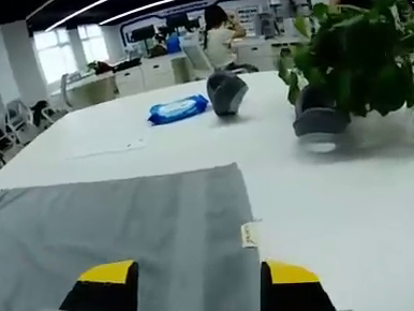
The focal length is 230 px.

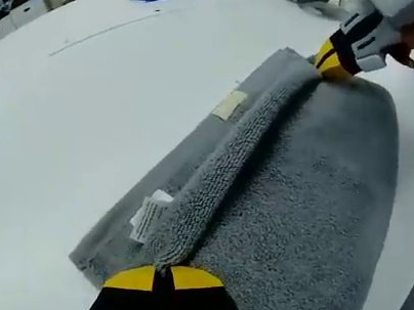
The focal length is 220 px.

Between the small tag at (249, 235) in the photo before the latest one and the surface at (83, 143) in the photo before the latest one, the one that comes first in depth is the small tag at (249, 235) in the photo before the latest one.
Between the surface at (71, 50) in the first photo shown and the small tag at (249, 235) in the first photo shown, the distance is 6.92 m.
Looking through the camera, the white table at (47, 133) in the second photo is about 0.18 m away.
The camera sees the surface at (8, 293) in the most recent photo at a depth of 0.09 m.
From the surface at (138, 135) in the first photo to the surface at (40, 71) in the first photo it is 4.93 m.
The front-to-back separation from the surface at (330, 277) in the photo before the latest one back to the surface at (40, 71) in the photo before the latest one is 3.50 m.
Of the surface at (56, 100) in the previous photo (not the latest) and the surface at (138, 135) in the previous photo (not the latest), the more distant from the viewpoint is the surface at (56, 100) in the previous photo (not the latest).
